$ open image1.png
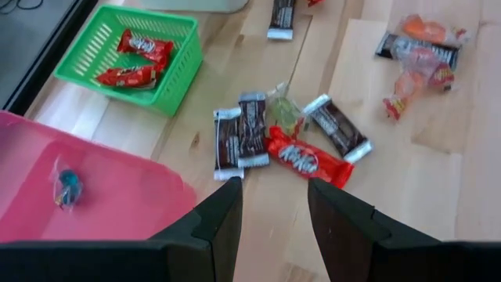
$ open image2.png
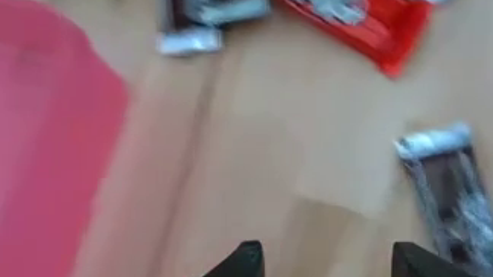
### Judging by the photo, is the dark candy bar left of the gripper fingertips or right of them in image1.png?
right

